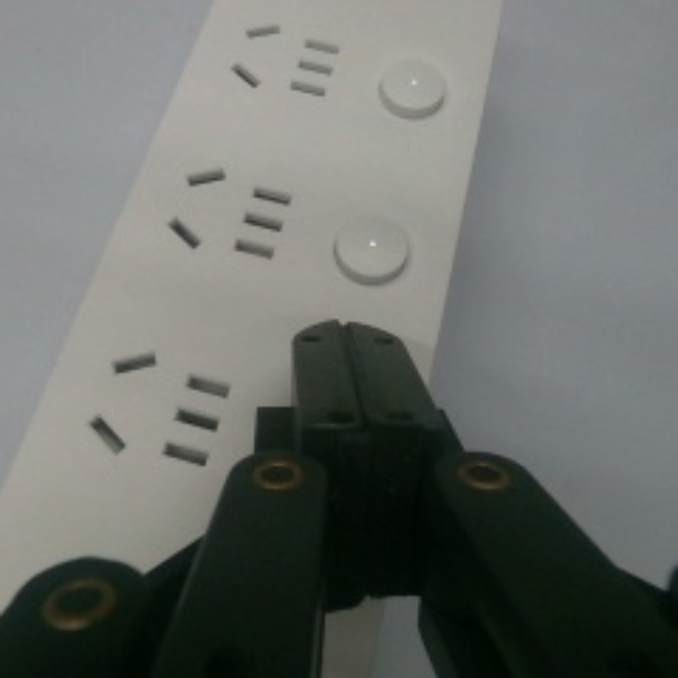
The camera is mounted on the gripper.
Question: Would you mind estimating how wide the round white button at x=413, y=80 is?
Answer: 1.4 cm

Question: how far the round white button at x=413, y=80 from the power strip at x=289, y=224
Answer: 4.5 cm

